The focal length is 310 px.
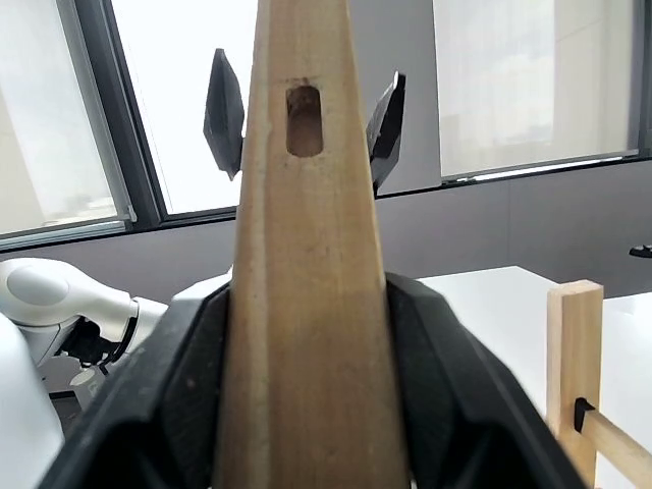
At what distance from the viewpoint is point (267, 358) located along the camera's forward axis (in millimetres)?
73

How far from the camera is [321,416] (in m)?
0.069

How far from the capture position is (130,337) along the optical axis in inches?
15.75

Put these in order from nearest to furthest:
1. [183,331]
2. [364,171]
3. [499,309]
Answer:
[183,331]
[364,171]
[499,309]

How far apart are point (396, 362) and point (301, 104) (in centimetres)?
8.2

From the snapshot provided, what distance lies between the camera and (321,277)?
0.079m

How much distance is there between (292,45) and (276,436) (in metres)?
0.115

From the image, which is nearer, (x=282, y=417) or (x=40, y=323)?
(x=282, y=417)

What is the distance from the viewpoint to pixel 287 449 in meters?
0.067

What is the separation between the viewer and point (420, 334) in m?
0.064

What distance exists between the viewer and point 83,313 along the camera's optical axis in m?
0.369

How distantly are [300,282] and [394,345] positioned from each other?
0.091 ft

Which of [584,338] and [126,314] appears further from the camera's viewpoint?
[126,314]

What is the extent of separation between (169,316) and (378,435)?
52 millimetres

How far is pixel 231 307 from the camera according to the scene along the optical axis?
0.079 metres

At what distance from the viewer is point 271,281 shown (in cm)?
7.9

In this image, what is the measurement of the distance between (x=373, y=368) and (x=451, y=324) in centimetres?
2.0

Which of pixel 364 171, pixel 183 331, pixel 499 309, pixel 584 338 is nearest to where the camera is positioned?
pixel 183 331

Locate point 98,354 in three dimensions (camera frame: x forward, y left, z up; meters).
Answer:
(0.394, 0.278, -0.117)

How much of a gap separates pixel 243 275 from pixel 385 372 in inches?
1.67

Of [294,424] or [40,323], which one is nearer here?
[294,424]

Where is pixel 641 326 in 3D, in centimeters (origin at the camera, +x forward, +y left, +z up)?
(55.7, -59.2, -11.8)

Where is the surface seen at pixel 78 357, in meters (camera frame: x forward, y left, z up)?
(0.390, 0.300, -0.120)
